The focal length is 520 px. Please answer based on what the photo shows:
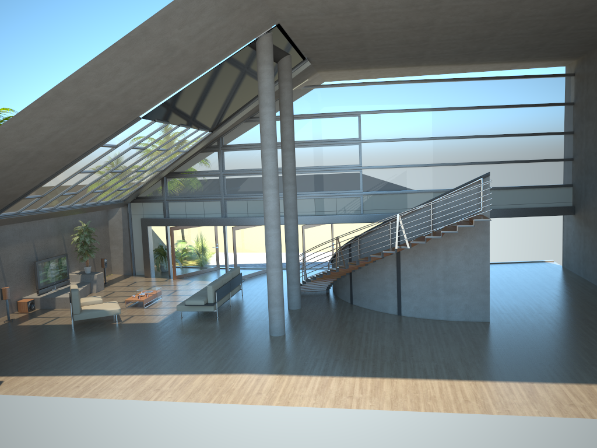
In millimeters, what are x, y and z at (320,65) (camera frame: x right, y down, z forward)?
(709, -5000, 16331)

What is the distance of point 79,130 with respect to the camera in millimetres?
10980

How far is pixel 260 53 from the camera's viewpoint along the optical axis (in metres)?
11.5

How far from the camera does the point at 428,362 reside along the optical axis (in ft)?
33.4

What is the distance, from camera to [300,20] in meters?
11.3

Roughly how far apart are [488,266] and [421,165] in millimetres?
5982

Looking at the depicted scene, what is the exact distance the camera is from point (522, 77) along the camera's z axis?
17.3 metres

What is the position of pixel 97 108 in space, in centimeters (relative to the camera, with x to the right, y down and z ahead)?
(-405, -232, 1042)

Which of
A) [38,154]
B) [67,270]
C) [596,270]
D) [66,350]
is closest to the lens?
[38,154]

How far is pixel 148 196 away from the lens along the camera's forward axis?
64.9 feet

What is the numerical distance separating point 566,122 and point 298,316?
11.5 metres

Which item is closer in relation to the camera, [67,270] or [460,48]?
[460,48]

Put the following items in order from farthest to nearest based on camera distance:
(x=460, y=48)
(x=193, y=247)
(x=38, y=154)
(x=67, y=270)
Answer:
(x=193, y=247) > (x=67, y=270) > (x=460, y=48) > (x=38, y=154)

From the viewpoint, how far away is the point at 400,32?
499 inches

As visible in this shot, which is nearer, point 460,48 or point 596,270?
point 460,48

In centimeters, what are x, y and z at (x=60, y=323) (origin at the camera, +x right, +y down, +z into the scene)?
(-643, 269, 1399)

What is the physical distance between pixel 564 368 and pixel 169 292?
11.9 metres

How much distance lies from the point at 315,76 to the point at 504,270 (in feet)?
31.6

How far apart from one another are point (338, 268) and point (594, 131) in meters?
9.29

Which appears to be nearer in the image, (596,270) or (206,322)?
(206,322)

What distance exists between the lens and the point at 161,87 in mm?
11221

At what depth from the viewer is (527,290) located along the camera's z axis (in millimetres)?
15503

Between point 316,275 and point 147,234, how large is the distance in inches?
332
